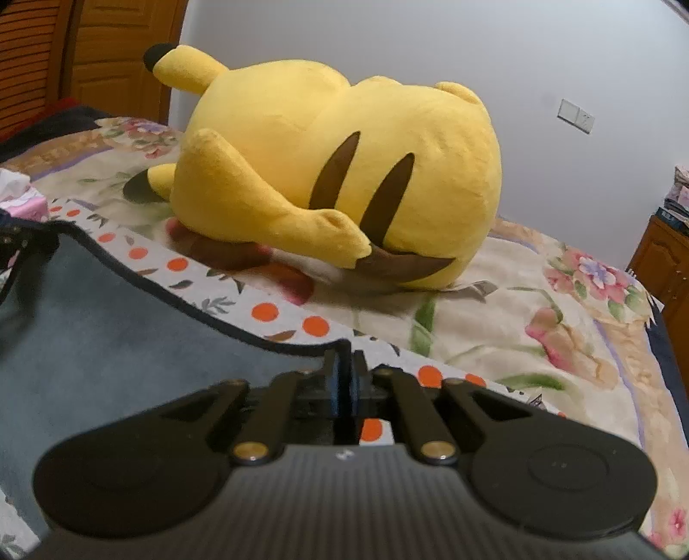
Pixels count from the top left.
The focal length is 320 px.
The depth of the towel at (108, 336) is 17.1 cm.
The depth of the floral bedspread at (538, 310) is 38.8 cm.
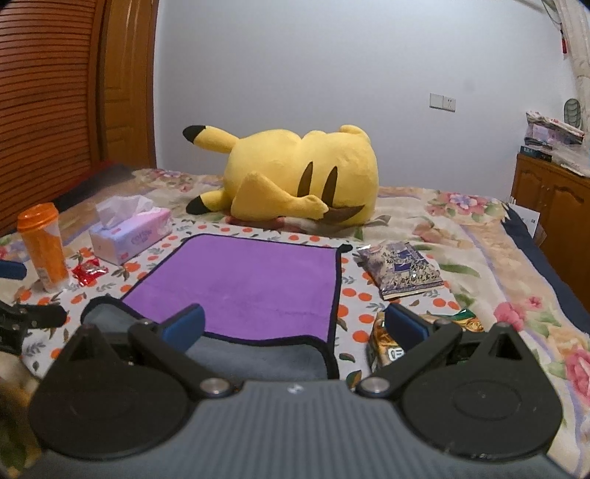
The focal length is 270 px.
The depth of point (270, 342) is 27.8 cm.
The depth of point (443, 332) is 7.8 cm.
